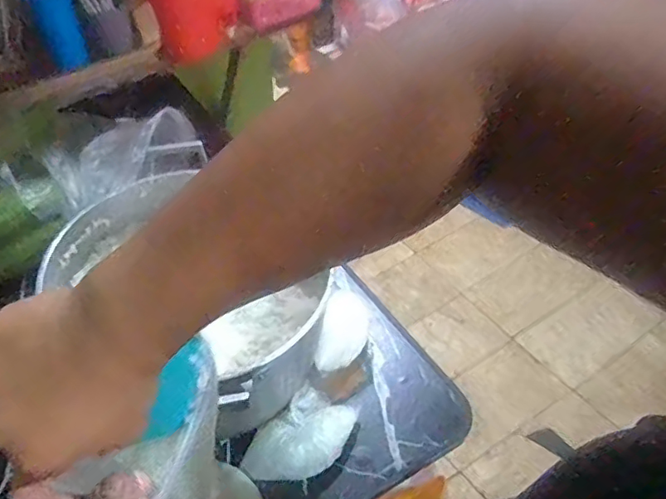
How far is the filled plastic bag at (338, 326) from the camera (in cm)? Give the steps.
Endpoints: (348, 288), (329, 373)
True size ~ 11.2 cm
Size in the image = sqrt((348 - 329)**2 + (373 - 288)**2) = 87 px
Focal length ~ 560 px
Distance from the camera = focal length * true size / size in the image = 560 * 11.2 / 87 = 72.1 cm
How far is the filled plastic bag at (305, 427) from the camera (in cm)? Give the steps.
Endpoints: (339, 404), (262, 481)
True size ~ 12.3 cm
Size in the image = sqrt((339 - 262)**2 + (481 - 404)**2) = 109 px
Distance from the camera = focal length * true size / size in the image = 560 * 12.3 / 109 = 63.2 cm
